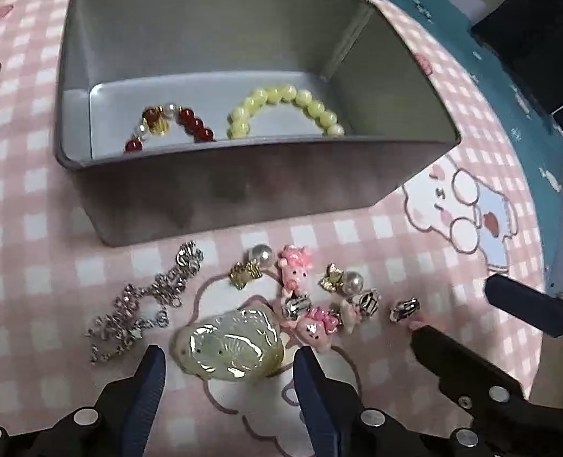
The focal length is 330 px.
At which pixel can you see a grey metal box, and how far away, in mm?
[228,192], 110 mm

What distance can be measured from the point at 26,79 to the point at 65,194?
0.090 m

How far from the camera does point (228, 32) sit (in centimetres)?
14.6

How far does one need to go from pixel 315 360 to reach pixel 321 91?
0.157 meters

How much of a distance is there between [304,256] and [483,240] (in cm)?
14.6

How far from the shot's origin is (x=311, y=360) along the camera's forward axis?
10.5 cm

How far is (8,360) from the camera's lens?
94 mm

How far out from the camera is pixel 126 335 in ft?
0.381

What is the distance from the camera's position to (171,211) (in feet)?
0.363

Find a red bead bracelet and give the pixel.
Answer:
[174, 126]

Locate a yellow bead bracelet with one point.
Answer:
(284, 110)

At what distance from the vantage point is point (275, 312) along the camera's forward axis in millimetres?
140

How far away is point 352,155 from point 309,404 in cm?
8.0

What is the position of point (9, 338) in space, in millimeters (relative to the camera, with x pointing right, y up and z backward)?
(-110, -42, -97)

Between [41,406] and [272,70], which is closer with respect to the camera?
[41,406]

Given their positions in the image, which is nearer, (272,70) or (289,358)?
(289,358)

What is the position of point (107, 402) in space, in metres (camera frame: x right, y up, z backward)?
(-0.044, -0.044, -0.068)

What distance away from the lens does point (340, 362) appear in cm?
14.3

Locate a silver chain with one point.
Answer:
(128, 317)

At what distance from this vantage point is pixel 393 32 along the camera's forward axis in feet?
0.453

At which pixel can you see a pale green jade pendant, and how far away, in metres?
[228, 348], 0.124 metres
